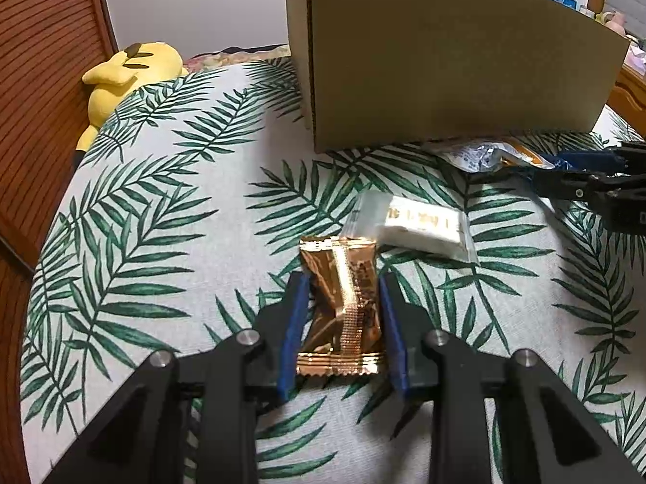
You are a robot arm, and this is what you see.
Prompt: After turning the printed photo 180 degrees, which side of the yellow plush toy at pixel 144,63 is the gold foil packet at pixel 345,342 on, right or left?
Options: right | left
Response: left

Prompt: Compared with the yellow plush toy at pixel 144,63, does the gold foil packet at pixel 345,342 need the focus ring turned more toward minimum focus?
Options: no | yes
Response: yes

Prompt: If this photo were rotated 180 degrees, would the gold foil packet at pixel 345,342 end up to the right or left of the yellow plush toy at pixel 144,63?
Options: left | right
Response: left

